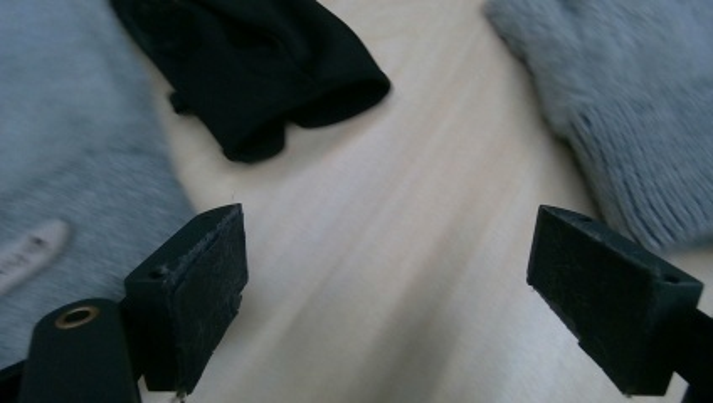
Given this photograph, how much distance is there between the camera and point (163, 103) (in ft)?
0.575

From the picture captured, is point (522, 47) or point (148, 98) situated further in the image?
point (522, 47)

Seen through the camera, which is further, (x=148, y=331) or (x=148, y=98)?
(x=148, y=98)

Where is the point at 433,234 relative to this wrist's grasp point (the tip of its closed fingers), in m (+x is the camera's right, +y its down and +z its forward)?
(0.021, 0.006, 0.033)

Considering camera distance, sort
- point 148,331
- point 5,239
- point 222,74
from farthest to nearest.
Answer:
point 222,74 → point 5,239 → point 148,331

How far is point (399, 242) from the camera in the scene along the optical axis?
0.475ft

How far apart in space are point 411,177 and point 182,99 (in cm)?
10.5

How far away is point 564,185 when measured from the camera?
0.158 meters

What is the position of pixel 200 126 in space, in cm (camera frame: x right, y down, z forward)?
(-7.2, -3.5, 16.9)

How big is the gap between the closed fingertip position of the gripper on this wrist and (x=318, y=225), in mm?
42

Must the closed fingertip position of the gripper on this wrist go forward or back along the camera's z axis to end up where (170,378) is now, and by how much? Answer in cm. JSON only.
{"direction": "back", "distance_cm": 5.0}

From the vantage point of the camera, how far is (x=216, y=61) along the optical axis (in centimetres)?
16.1

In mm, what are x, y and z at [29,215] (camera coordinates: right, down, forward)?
(-116, 5, 129)

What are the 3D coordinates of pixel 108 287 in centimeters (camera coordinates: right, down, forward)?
(-7.6, 2.7, 11.1)

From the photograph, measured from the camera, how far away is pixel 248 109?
0.468 feet

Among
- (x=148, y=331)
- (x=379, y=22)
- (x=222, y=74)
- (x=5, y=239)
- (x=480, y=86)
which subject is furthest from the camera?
(x=379, y=22)

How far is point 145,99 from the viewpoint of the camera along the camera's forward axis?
0.536ft

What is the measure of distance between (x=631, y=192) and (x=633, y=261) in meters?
0.092

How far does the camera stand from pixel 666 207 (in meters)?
0.132

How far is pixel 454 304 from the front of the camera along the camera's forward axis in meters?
0.134

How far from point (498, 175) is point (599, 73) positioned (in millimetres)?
69

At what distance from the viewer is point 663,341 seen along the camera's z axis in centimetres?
6.2

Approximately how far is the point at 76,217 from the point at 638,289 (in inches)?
6.42

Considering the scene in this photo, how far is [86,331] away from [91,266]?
0.270ft

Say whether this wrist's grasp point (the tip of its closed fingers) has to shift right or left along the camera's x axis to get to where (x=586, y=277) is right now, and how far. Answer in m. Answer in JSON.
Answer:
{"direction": "right", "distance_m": 0.038}

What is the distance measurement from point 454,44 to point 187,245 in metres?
0.182

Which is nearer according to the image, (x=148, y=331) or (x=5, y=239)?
(x=148, y=331)
